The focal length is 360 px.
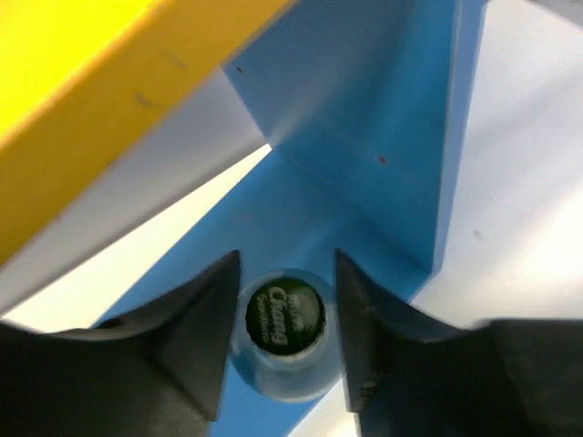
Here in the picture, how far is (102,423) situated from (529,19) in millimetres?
469

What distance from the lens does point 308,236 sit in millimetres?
317

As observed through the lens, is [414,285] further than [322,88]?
Yes

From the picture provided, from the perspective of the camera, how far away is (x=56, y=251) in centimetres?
36.7

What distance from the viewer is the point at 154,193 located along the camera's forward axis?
37.0 cm

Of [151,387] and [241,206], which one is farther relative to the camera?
[241,206]

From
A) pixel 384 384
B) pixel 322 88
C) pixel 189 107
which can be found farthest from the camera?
pixel 189 107

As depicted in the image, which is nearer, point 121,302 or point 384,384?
point 384,384

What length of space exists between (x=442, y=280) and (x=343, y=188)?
0.106 m

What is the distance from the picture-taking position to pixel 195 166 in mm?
372

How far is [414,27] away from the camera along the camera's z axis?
0.112 meters

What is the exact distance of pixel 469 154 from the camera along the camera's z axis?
0.317m

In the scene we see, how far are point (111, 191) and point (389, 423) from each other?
0.347 metres

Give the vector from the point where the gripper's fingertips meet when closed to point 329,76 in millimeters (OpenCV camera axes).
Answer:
(20, -87, 26)

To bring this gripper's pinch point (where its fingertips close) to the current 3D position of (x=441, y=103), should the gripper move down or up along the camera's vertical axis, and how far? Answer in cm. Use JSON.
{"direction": "up", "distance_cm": 6.0}

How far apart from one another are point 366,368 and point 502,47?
0.396 metres

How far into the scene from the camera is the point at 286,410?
26.4cm

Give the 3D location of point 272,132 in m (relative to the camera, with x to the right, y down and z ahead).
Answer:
(-0.024, -0.076, 0.325)

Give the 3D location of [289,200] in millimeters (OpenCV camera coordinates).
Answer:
(-9, -15, 339)

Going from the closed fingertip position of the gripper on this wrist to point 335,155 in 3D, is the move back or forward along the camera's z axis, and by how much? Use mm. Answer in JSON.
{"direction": "forward", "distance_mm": 104}

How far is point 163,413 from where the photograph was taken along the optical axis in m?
0.074

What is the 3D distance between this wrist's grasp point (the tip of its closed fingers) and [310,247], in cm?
16.4

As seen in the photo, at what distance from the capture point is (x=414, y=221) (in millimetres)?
230

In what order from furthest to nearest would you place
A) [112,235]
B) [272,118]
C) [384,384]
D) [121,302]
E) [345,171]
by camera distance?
[112,235] > [121,302] > [272,118] > [345,171] > [384,384]

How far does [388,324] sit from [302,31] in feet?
0.457

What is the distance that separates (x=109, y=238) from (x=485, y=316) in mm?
364

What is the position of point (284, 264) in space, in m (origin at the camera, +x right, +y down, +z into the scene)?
(-0.012, 0.041, 0.312)
